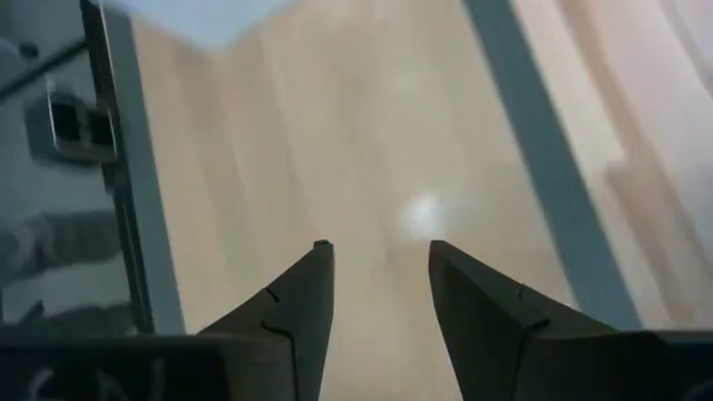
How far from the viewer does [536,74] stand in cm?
20.3

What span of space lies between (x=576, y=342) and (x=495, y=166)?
171 mm

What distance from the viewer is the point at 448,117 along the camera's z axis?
0.216 meters

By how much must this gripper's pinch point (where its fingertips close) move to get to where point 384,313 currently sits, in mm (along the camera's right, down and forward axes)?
(9, 51, 113)

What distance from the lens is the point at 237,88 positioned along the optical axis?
0.261m

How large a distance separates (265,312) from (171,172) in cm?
24.5

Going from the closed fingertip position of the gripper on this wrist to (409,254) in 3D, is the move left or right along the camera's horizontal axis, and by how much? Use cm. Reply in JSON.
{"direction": "right", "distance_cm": 2.3}

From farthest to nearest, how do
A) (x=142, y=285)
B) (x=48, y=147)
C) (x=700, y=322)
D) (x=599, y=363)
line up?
1. (x=142, y=285)
2. (x=48, y=147)
3. (x=700, y=322)
4. (x=599, y=363)

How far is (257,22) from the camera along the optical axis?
0.858 feet

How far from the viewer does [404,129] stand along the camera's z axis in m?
0.223

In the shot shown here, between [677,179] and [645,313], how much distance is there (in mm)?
69

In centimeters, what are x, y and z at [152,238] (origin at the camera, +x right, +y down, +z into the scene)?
(-15.2, 3.0, 27.3)

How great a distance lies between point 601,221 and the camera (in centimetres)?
18.8

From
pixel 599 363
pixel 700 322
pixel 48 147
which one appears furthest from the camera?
pixel 48 147

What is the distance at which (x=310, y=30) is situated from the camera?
0.248 m

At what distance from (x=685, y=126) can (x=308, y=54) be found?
0.218 metres

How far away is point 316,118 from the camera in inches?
9.49

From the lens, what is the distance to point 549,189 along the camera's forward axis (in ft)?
0.645

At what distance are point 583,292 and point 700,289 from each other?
50 mm

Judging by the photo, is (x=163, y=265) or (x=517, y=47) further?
(x=163, y=265)

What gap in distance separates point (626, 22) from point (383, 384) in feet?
0.801

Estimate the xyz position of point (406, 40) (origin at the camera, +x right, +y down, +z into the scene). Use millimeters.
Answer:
(33, -100, 227)

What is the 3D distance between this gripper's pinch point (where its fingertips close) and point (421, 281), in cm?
11.3

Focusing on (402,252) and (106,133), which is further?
(106,133)

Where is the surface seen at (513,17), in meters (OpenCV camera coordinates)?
(0.093, -0.106, 0.210)

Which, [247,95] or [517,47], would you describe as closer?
[517,47]

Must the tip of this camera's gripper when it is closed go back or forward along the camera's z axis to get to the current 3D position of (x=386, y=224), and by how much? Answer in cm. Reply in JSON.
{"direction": "forward", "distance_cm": 11.3}
